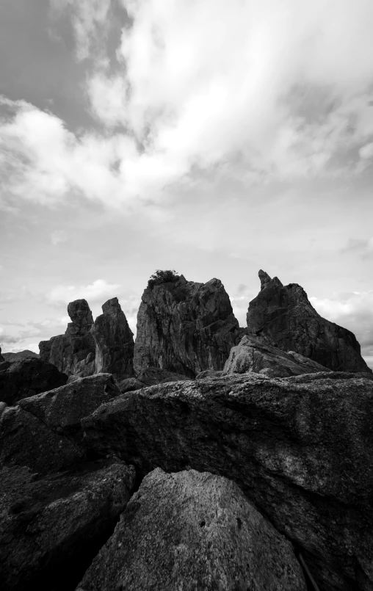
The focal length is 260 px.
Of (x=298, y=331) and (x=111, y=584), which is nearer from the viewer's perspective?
(x=111, y=584)

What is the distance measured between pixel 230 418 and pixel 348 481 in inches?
108

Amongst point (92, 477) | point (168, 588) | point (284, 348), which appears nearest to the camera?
point (168, 588)

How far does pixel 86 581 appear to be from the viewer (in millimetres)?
5195

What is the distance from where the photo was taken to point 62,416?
10.2 m

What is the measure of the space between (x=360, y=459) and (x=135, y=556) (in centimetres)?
515

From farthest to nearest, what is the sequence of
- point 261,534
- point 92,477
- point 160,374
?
point 160,374 > point 92,477 > point 261,534

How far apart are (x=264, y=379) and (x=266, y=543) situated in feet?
11.3

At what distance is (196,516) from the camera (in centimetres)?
588

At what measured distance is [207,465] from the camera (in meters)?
7.18

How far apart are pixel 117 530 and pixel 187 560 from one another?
1.89 metres

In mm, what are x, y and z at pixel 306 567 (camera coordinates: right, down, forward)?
(2594, 5869, 5625)

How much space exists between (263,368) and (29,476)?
14099 mm

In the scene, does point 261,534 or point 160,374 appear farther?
point 160,374

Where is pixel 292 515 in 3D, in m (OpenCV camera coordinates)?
(2.43, 5.03, 5.96)

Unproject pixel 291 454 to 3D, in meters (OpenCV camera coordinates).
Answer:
(2.48, 3.74, 6.13)

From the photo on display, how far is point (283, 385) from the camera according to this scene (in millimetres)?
6672

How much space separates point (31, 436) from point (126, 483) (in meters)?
4.40

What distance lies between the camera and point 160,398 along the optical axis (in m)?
8.01

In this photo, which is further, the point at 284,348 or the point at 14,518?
the point at 284,348

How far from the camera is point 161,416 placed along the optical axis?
26.1 ft

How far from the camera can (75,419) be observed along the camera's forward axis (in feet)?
33.3

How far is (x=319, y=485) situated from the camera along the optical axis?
5.64 meters
